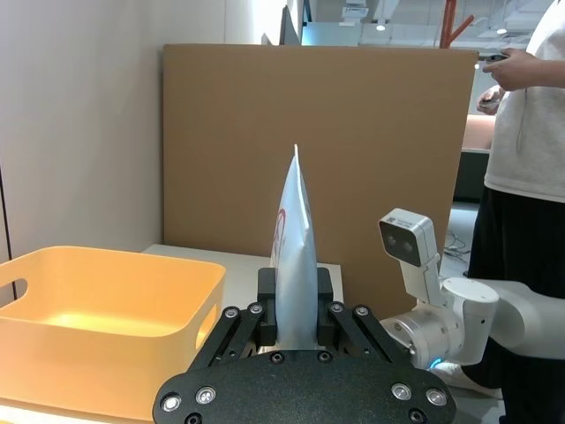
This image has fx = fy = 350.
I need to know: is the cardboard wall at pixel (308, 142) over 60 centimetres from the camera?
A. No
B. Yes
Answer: B
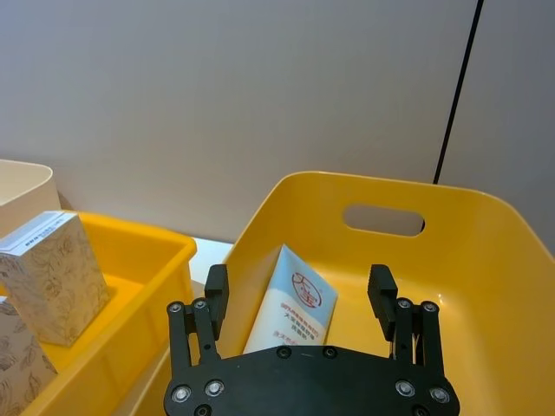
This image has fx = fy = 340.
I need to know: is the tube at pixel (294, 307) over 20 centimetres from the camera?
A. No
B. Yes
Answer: B
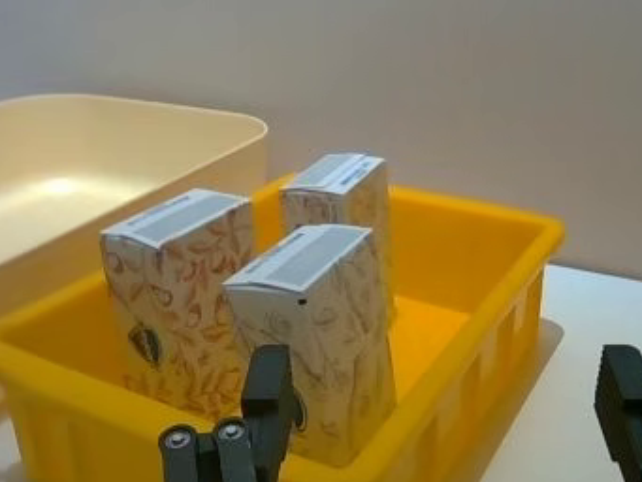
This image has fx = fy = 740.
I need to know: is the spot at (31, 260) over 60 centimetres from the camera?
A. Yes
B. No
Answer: B
